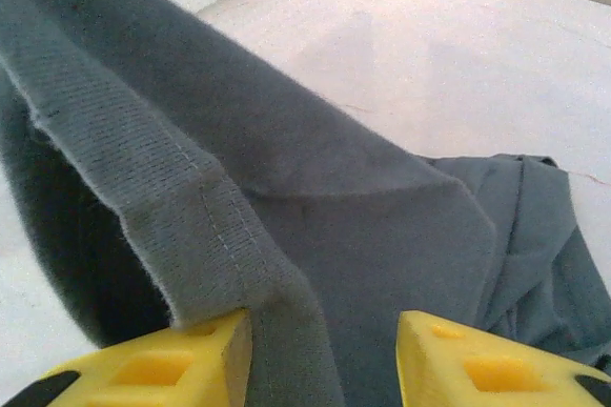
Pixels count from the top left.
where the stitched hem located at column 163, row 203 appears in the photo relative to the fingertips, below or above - above
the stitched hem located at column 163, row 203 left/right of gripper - left
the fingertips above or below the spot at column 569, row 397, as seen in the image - above
